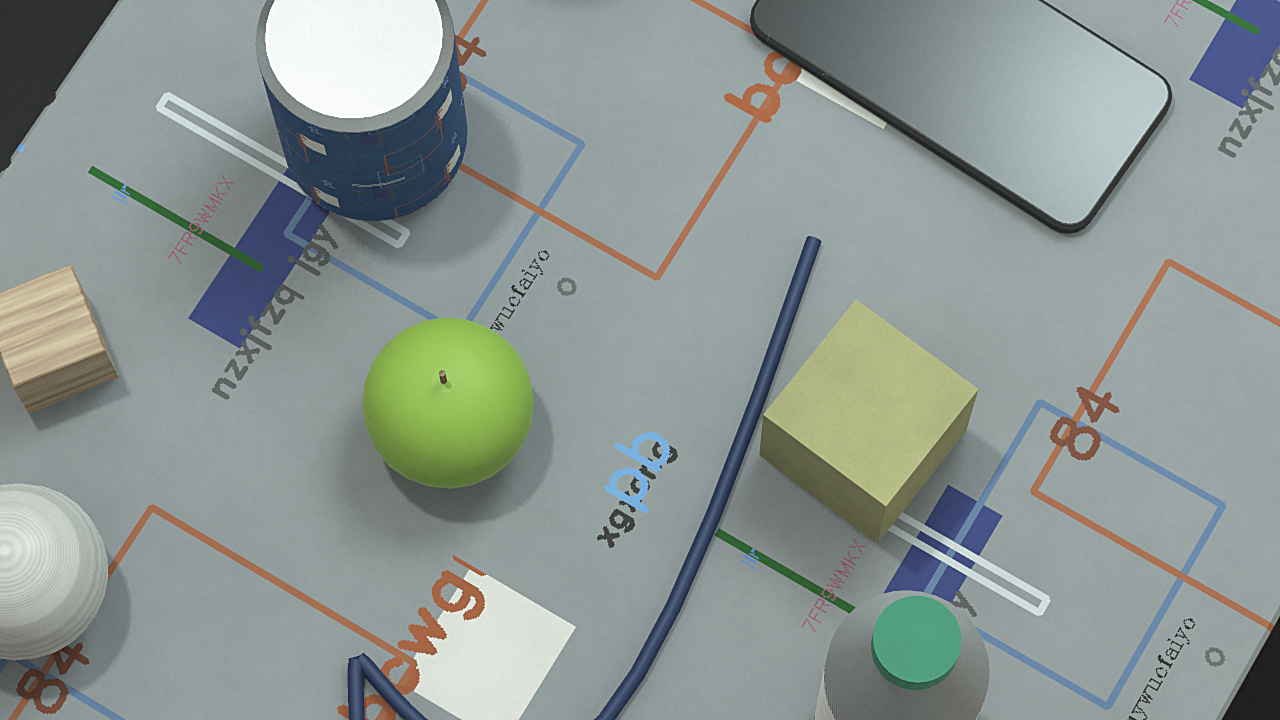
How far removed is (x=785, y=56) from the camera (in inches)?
59.04

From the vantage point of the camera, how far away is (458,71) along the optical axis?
4.666 feet

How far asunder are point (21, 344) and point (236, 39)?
0.16 metres

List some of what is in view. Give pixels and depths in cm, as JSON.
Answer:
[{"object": "bottle", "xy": [904, 662], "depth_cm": 126.1}]

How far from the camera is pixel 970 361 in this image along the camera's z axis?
4.806ft

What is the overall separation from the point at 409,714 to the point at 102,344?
184mm

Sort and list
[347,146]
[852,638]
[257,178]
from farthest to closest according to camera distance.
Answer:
[257,178]
[347,146]
[852,638]

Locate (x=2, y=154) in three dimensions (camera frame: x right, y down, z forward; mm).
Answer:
(-424, -137, 2483)

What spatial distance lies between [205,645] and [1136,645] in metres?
0.36

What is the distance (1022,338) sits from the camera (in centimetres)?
146.7

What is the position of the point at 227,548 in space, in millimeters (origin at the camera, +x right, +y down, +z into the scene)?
(-160, 73, 1445)

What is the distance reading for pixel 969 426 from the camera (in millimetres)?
1457

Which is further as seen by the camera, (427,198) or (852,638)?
(427,198)

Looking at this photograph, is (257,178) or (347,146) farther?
(257,178)

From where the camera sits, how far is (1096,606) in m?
1.44

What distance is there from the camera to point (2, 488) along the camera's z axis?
1399 millimetres

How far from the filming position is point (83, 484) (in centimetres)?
145.2

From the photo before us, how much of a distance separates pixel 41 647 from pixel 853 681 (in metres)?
0.31
